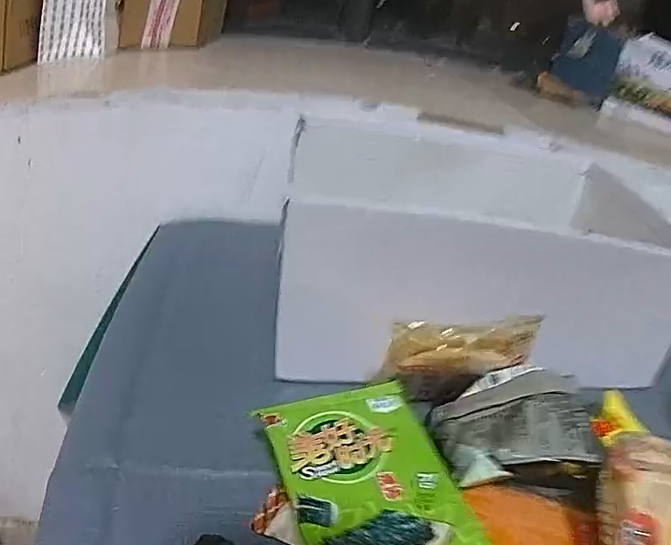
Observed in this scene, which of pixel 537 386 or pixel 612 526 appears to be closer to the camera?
pixel 612 526

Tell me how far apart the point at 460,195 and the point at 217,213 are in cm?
23.6

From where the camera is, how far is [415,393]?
0.299 metres

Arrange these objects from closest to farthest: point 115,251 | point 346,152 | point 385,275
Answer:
point 385,275, point 346,152, point 115,251

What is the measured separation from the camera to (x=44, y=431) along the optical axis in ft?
2.148

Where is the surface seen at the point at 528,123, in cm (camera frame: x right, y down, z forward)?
(19.7, -16.7, 54.0)

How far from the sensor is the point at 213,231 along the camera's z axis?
511 millimetres

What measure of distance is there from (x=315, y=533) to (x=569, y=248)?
213mm

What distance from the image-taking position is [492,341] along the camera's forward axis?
0.902 feet

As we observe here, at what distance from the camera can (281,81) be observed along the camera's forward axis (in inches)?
20.91

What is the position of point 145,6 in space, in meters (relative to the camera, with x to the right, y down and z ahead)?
(-0.300, -0.402, 0.701)

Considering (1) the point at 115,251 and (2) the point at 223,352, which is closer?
(2) the point at 223,352

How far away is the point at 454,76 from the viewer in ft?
2.529

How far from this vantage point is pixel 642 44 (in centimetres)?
71.7

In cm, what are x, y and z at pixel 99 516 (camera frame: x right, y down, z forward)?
(-12.5, 11.1, 23.2)

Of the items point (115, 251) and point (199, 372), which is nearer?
point (199, 372)

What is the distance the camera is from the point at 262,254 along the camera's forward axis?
479 millimetres

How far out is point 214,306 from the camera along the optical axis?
1.314ft

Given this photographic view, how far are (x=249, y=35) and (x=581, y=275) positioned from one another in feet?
2.773

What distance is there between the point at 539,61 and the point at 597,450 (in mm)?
958

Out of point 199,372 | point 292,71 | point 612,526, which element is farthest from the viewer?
point 292,71

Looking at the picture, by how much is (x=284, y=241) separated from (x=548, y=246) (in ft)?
0.484

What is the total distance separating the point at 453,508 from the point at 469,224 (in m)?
0.151
